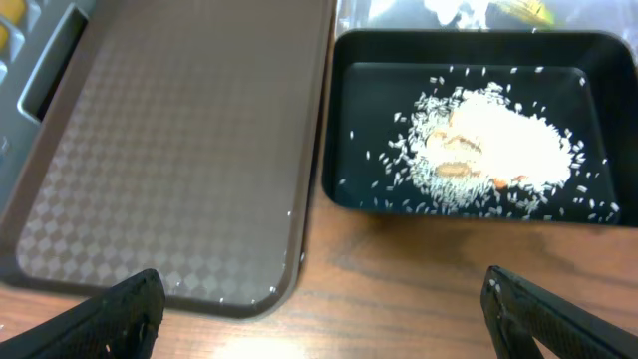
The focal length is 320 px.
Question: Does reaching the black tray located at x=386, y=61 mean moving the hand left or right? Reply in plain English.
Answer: Right, no doubt.

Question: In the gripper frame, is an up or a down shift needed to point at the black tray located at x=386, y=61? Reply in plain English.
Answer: It's up.

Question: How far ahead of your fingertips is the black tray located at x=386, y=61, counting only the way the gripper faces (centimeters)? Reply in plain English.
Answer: Around 30.1 cm forward.

